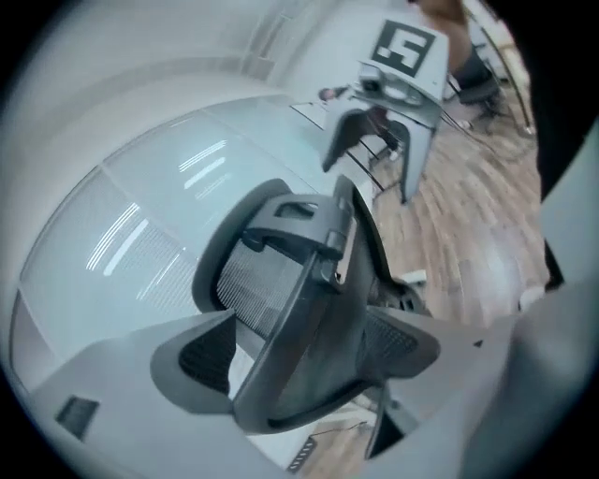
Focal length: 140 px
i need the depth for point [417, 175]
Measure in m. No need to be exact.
0.13 m
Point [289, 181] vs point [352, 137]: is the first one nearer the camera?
no
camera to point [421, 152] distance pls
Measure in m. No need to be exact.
0.12 m
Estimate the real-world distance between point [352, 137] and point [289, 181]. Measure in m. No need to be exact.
1.12 m
